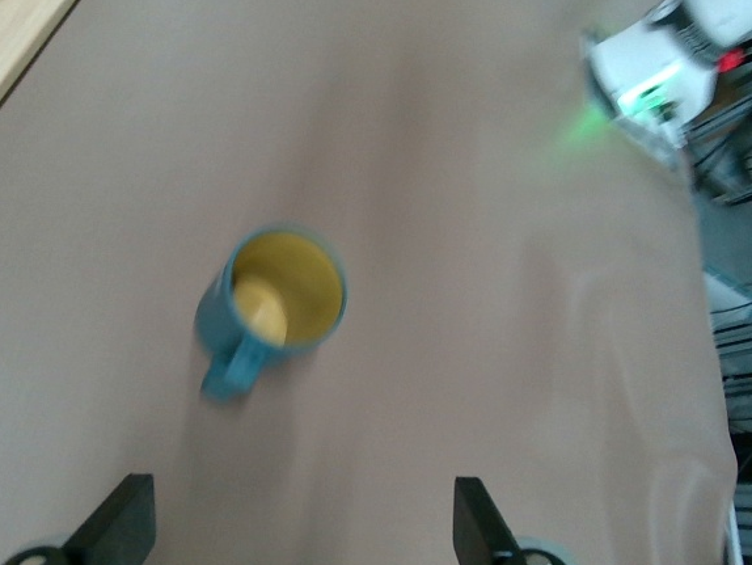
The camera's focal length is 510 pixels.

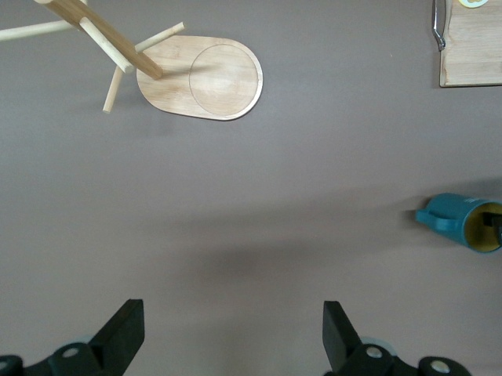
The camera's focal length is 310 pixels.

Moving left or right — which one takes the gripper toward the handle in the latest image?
right
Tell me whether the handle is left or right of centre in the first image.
left
